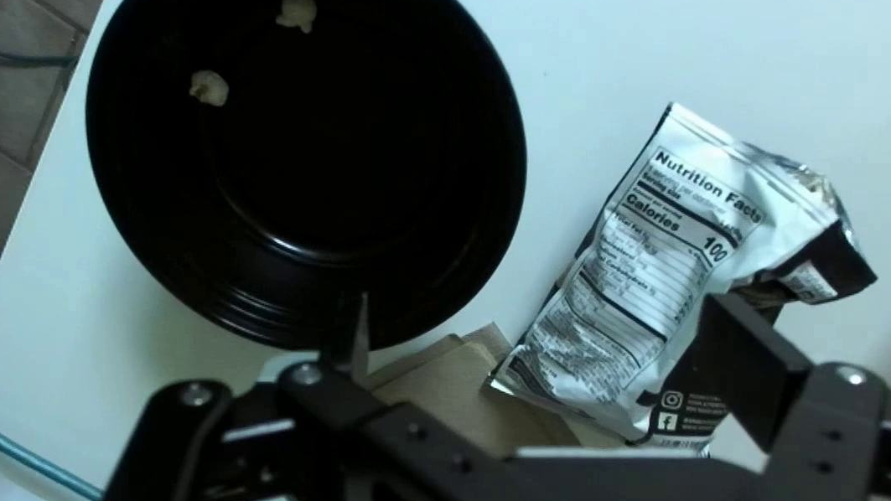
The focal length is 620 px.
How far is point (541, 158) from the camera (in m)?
0.29
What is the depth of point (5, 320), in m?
0.38
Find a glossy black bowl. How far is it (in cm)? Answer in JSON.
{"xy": [313, 193], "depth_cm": 30.9}
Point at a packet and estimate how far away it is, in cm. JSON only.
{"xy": [722, 219], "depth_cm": 24.8}
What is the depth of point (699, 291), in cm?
25.2
